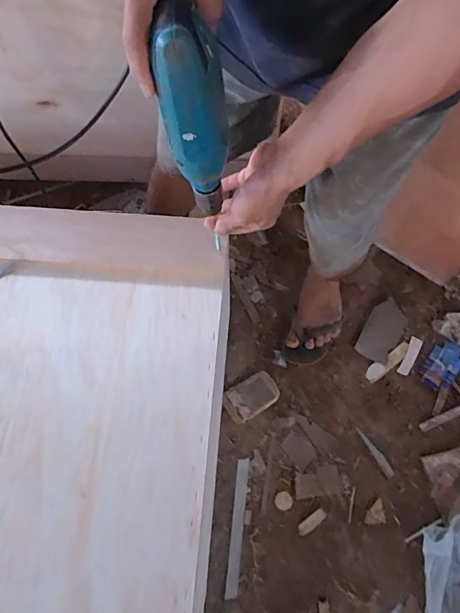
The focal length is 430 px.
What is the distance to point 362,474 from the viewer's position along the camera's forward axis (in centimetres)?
92.2

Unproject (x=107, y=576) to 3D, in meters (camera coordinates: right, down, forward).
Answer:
(-0.136, 0.301, 0.475)

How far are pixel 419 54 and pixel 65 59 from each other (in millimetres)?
696

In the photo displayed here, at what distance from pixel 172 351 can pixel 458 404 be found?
740mm

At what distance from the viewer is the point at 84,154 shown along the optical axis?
3.291 ft

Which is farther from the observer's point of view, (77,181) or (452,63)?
(77,181)

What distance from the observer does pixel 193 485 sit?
0.50 m

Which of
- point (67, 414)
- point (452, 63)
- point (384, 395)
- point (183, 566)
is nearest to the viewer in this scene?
point (452, 63)

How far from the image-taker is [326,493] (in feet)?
2.97

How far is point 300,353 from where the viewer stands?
0.98 meters

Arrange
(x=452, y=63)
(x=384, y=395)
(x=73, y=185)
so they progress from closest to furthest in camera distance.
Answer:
(x=452, y=63) < (x=384, y=395) < (x=73, y=185)

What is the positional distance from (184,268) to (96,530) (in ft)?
1.11

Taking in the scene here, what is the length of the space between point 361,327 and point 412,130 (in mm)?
608

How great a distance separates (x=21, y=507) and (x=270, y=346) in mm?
626

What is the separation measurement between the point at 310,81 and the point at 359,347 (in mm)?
665

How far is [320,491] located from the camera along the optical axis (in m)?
0.91

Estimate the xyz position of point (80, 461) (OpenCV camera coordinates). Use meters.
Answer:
(-0.181, 0.189, 0.518)

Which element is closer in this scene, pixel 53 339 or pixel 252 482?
pixel 53 339

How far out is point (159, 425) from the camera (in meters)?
0.53

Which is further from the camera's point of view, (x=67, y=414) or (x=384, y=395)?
(x=384, y=395)

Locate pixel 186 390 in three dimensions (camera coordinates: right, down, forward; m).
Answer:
(-0.055, 0.107, 0.543)

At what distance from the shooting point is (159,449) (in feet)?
1.72

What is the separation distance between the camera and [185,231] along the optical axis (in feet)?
1.98
